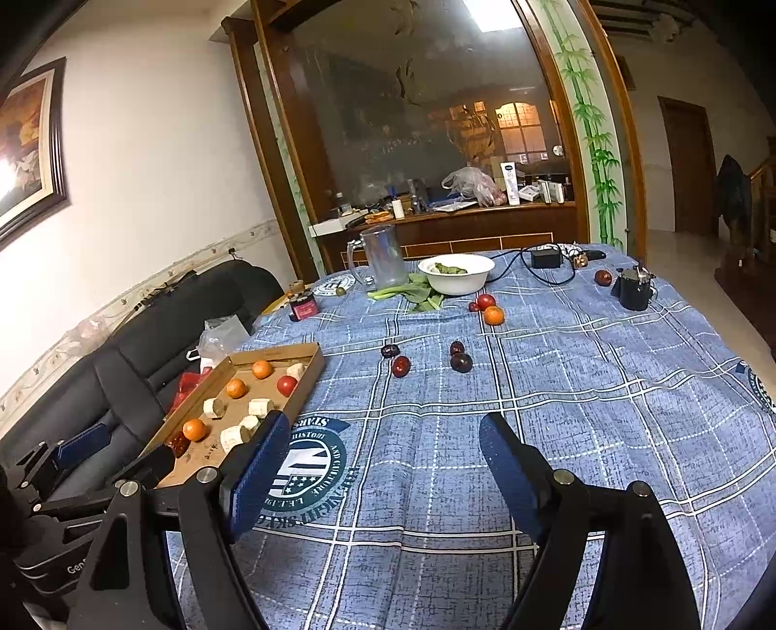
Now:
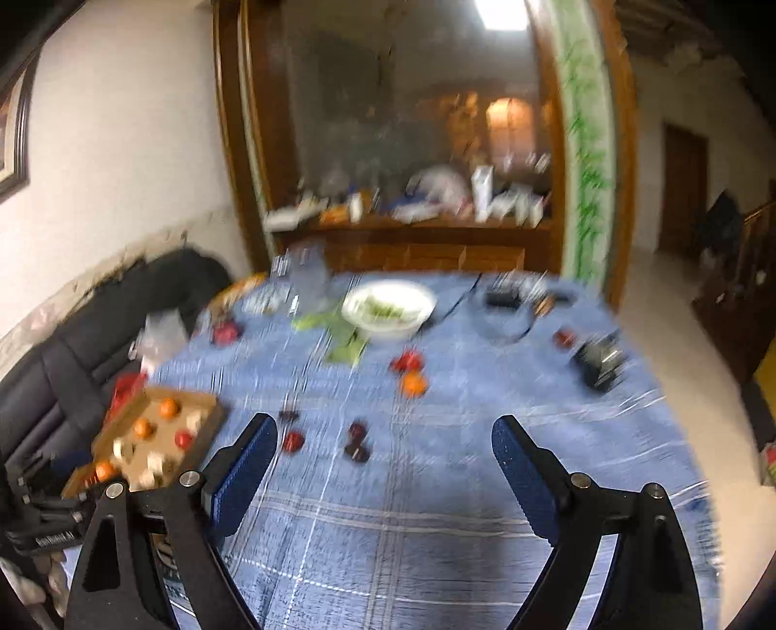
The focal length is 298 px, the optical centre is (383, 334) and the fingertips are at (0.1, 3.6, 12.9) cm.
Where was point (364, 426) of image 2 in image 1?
[462, 345]
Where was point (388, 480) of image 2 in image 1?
[494, 378]
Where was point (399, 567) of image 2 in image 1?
[524, 436]
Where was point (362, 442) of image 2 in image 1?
[464, 356]
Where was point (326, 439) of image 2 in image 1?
[430, 361]
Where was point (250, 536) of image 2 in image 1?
[376, 443]
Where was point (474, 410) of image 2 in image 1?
[548, 325]
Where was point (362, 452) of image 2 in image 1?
[467, 359]
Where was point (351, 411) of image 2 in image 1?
[446, 340]
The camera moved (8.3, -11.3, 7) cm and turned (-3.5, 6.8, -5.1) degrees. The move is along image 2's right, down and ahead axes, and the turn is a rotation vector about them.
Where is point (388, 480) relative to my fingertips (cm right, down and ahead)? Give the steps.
Same point in image 1: (494, 378)
Lens distortion: too large to triangulate
Estimated depth ≈ 28.6 cm
Right of the camera ≈ 0.5 cm
Down from the camera ≈ 15.4 cm
Offset = (right, down, depth) - fingertips = (0.5, 15.4, 28.6) - (0.1, 3.6, 12.9) = (0.4, 11.8, 15.7) cm
Between the fingers? no
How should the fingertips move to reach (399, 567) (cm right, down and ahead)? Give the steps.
Same point in image 1: (524, 436)
Lens distortion: too large to triangulate
Estimated depth ≈ 20.3 cm
Right of the camera ≈ 1.4 cm
Down from the camera ≈ 20.5 cm
Offset = (right, down, depth) - fingertips = (1.4, 20.5, 20.3) - (0.1, 3.6, 12.9) = (1.3, 16.9, 7.4) cm
Between the fingers? no
